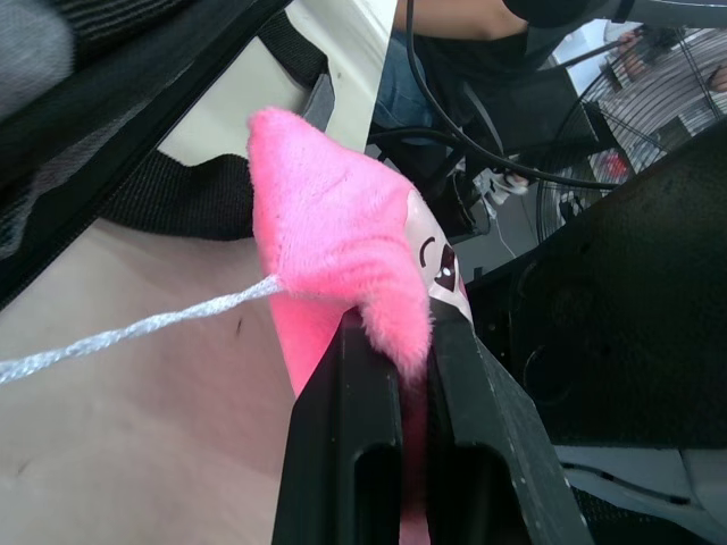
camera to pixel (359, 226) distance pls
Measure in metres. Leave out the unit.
0.089
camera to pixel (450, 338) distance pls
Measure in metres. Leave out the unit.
0.070
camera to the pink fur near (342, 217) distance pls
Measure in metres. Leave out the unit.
0.091
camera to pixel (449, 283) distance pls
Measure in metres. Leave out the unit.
0.109
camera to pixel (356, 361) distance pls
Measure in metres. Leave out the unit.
0.066
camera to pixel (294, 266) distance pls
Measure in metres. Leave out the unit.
0.085
